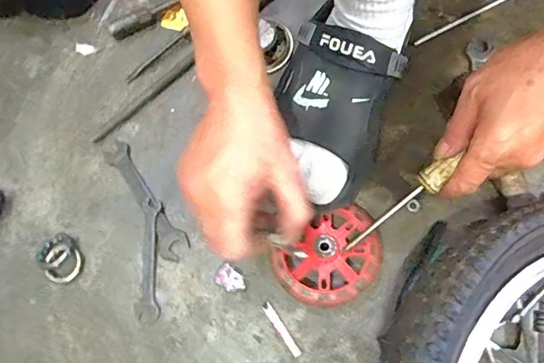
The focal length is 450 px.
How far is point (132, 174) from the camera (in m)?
0.454
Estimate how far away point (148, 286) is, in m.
0.433
